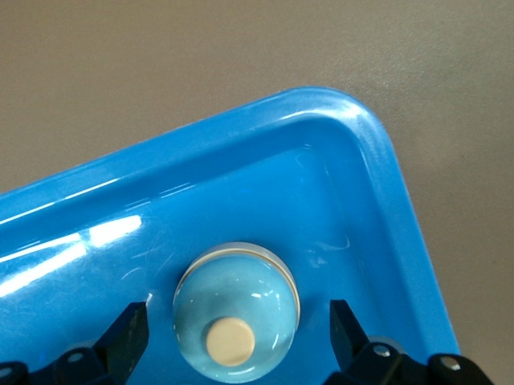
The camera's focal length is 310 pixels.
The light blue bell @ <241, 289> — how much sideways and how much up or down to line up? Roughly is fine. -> It needs 0.00 m right and 0.02 m up.
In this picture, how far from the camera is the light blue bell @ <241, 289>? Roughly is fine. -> 0.14 m.
